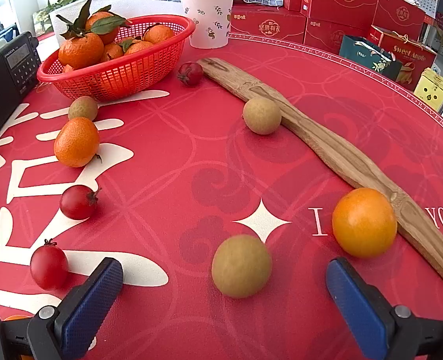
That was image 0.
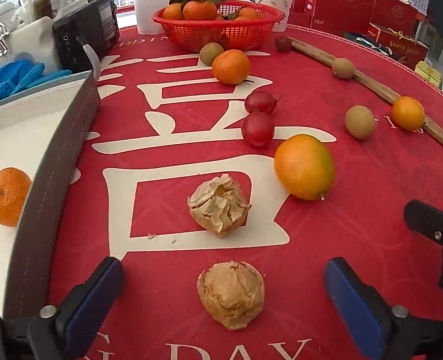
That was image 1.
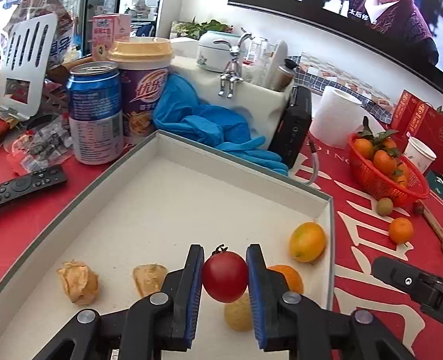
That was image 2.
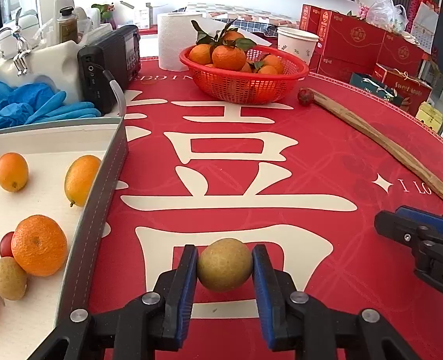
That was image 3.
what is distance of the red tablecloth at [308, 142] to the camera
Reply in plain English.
The red tablecloth at [308, 142] sits about 24.1 centimeters away.
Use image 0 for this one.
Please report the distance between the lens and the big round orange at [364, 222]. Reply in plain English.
That's 9.2 centimeters.
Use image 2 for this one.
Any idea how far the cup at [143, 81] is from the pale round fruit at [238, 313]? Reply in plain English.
24.9 centimeters
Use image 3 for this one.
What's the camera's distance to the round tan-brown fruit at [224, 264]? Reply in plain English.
Approximately 10.1 centimeters.
